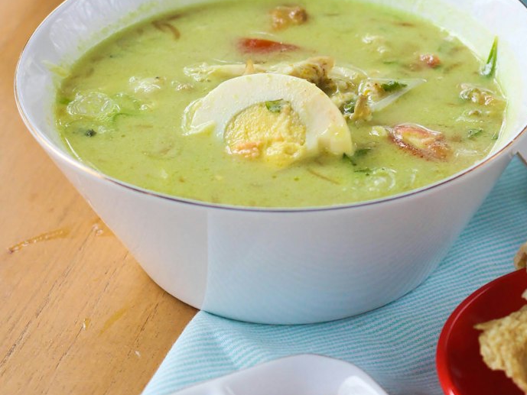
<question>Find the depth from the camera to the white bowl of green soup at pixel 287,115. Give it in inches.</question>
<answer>22 inches</answer>
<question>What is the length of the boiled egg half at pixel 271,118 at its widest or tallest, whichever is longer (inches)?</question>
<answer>2 inches</answer>
